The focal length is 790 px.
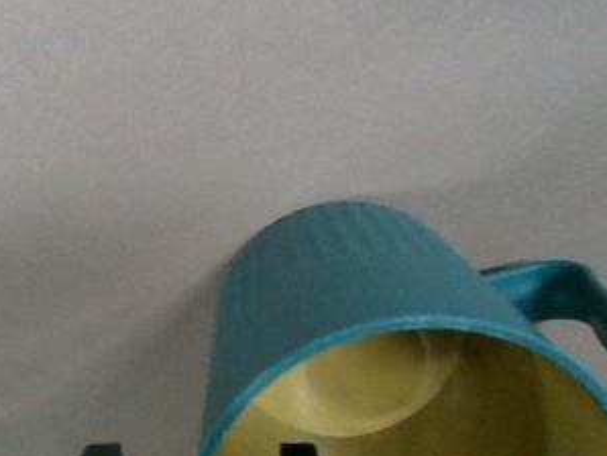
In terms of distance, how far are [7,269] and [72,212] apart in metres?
0.027

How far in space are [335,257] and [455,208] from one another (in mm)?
68

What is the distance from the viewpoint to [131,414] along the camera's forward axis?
0.243m

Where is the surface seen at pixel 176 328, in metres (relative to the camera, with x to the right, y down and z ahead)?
(-0.038, 0.030, 0.236)

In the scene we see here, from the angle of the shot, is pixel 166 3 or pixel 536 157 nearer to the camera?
pixel 166 3

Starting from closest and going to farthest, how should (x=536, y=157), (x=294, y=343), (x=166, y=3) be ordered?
(x=294, y=343)
(x=166, y=3)
(x=536, y=157)

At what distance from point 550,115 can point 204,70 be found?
100 millimetres

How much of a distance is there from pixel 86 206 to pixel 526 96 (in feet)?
0.429

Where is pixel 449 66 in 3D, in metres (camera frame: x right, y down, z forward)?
(0.041, -0.046, 0.224)

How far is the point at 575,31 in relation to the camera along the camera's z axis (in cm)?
22.4

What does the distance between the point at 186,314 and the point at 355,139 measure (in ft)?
0.236

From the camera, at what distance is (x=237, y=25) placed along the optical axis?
0.711ft

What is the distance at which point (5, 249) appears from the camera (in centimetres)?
22.7

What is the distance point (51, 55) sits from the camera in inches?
8.41

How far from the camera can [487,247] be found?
24.0 cm

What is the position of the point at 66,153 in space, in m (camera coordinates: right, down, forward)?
(-0.068, -0.021, 0.221)

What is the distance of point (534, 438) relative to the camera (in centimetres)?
18.2

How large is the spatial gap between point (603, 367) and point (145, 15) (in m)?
0.171

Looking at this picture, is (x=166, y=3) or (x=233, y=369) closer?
(x=233, y=369)

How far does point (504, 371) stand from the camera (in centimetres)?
19.7

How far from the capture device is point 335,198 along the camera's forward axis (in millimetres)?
232

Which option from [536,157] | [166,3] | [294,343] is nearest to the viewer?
[294,343]

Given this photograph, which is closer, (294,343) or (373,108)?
(294,343)
